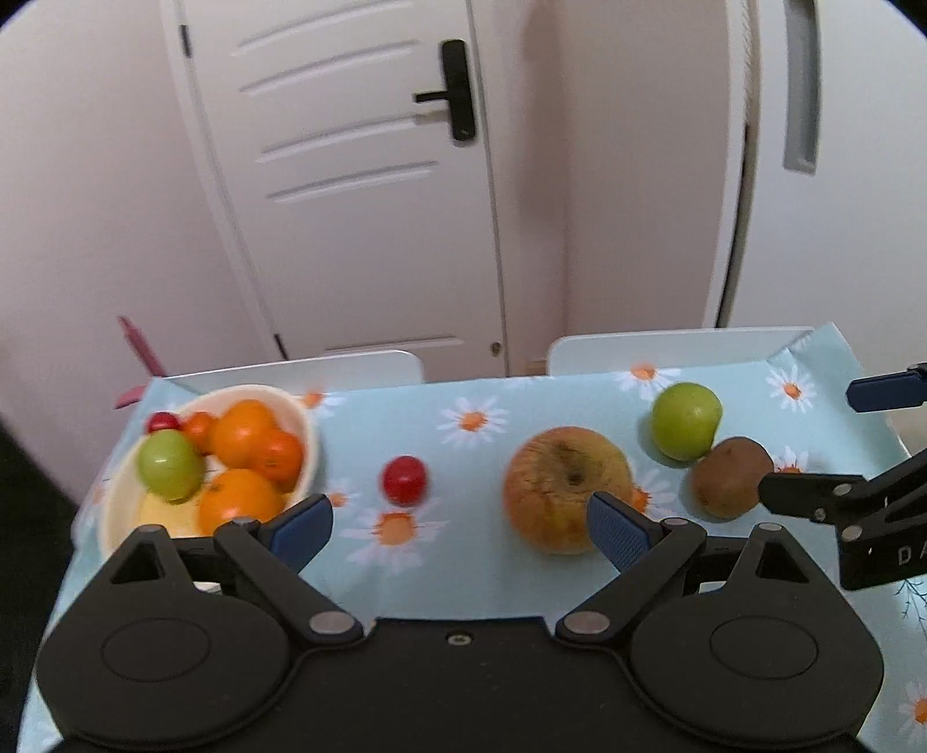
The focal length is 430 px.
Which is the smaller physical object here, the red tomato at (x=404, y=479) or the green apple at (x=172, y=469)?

red tomato

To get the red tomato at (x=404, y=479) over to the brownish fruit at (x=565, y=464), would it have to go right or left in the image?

right

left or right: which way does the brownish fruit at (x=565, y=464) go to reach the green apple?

left

